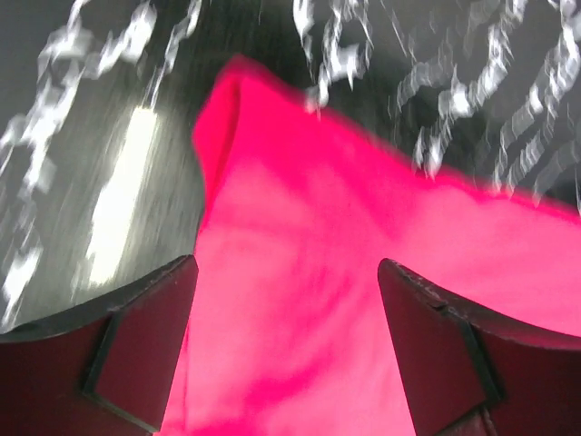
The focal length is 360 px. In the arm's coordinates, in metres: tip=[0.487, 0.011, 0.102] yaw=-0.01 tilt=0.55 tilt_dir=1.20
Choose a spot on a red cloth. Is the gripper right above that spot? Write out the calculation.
Red cloth: pixel (287, 354)
Where the gripper would land: (260, 205)
Gap right in the picture ≈ 0.017 m
Gap up in the picture ≈ -0.120 m
Picture right, in the arm's axes = (cos(yaw), sin(yaw)) = (cos(-0.01), sin(-0.01)) = (1.000, -0.010)
Picture up, in the arm's axes = (-sin(yaw), cos(yaw)) = (0.010, 1.000)
Move = gap right × picture right + gap up × picture up = 0.017 × (1.000, -0.010) + (-0.120) × (0.010, 1.000) = (0.016, -0.120) m
Target = tip + move = (0.487, 0.011) + (0.016, -0.120) = (0.503, -0.109) m
Length of the move = √(0.016² + (-0.120)²) = 0.121 m
Lined up (within 0.02 m)? 0.121 ≥ 0.02, so no
